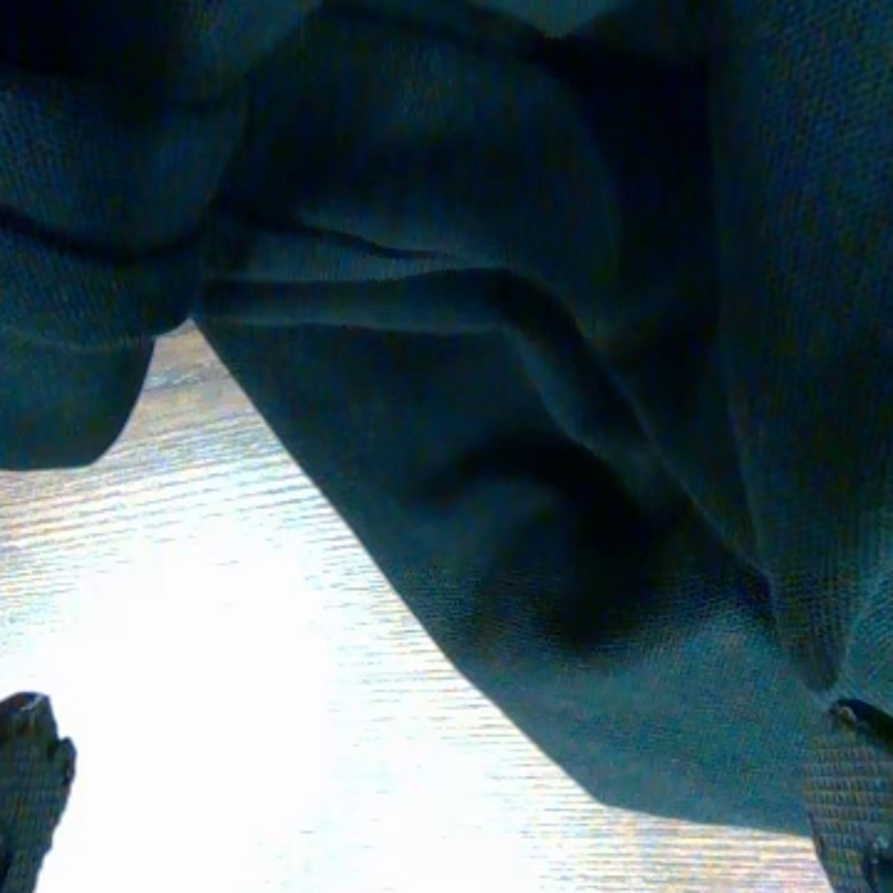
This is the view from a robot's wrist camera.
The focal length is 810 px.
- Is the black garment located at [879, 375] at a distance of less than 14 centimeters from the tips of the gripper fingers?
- yes
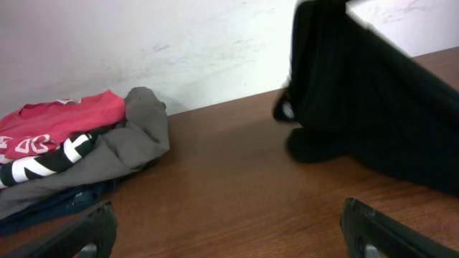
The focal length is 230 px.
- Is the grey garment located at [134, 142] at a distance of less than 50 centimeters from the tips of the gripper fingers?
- yes
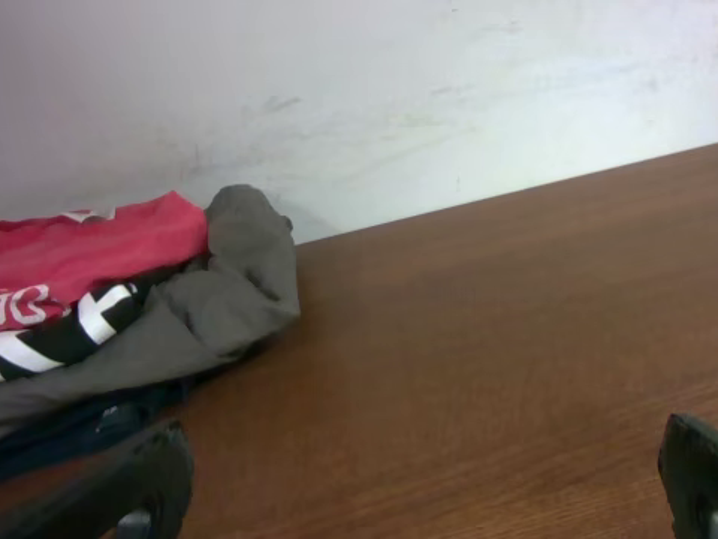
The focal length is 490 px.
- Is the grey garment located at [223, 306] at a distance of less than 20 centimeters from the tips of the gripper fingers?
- no
